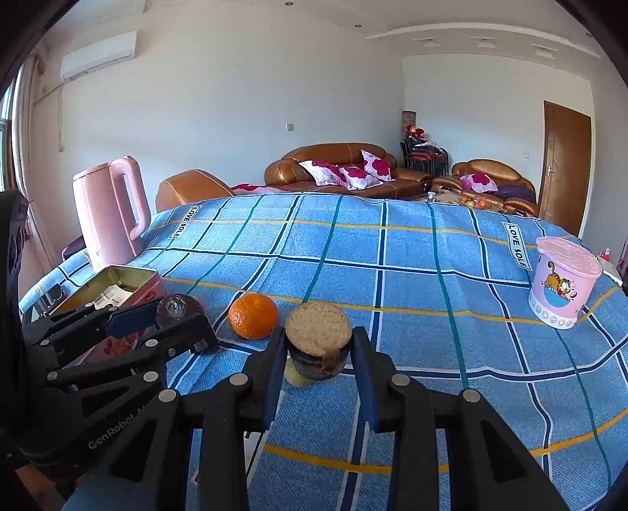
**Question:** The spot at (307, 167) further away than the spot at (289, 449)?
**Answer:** yep

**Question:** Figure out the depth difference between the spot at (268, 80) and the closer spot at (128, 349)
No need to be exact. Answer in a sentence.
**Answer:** The depth of the spot at (268, 80) exceeds that of the spot at (128, 349) by 73 inches.

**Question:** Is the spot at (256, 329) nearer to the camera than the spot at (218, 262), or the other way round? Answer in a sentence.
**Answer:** In the comparison between the spot at (218, 262) and the spot at (256, 329), the closer to the camera is the spot at (256, 329).

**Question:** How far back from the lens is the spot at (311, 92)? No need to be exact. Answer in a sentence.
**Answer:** The distance from the camera to the spot at (311, 92) is 95 inches.

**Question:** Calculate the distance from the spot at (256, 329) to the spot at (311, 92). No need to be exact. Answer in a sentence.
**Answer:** The direct distance between the spot at (256, 329) and the spot at (311, 92) works out to 124 inches.

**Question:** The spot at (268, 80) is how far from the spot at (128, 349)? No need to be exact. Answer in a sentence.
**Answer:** The distance from the spot at (128, 349) to the spot at (268, 80) is 114 inches.

